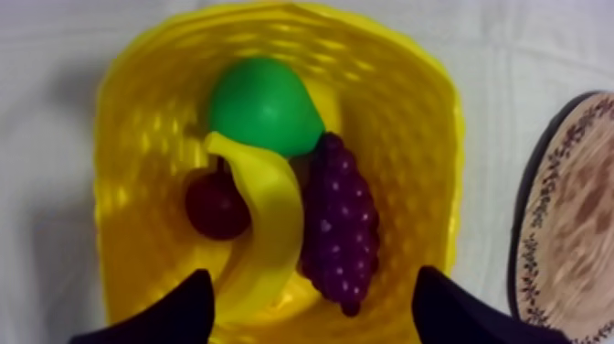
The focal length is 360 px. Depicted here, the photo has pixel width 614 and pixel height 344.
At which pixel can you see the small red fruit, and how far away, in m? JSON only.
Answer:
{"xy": [215, 205], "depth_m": 0.234}

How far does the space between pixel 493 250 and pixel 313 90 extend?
0.743 feet

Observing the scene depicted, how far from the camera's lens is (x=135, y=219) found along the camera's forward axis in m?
0.198

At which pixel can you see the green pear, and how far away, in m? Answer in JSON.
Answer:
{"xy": [259, 105], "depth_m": 0.211}

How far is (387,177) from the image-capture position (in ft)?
0.782

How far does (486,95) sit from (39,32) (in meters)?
0.424

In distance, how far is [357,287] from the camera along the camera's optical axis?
0.229 meters

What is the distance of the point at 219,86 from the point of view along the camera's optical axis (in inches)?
8.55

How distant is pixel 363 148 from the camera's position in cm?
25.5

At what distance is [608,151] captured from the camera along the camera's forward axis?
294 mm

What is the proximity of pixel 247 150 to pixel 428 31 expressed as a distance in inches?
7.39

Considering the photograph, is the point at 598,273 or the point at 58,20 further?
the point at 598,273

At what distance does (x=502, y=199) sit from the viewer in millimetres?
297

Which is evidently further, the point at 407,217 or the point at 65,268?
the point at 65,268

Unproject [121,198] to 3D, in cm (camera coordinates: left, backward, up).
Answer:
(10.7, -18.4, -1.3)

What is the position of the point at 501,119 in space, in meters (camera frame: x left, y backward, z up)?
(-0.180, -0.288, 0.051)

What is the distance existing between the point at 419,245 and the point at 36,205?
0.334 meters

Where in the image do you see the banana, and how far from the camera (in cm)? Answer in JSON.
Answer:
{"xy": [265, 220], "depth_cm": 22.8}

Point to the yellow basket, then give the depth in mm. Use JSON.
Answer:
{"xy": [138, 137], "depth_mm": 197}

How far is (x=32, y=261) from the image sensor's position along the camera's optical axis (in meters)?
0.269

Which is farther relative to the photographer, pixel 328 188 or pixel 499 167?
pixel 499 167
